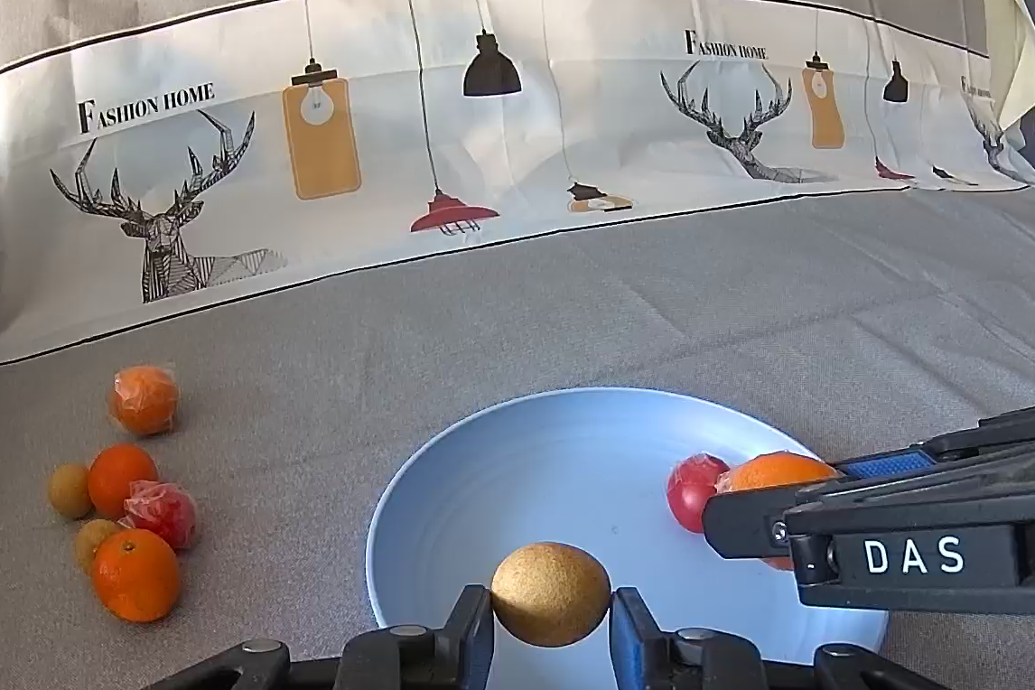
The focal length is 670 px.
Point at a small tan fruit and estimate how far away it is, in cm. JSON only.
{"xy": [551, 590], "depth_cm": 14.4}
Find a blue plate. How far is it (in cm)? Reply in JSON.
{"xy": [575, 468], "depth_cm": 30.7}
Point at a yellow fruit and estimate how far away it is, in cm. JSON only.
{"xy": [69, 496], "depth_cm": 26.2}
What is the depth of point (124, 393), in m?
0.306
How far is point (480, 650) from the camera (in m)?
0.116
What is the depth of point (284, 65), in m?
0.485
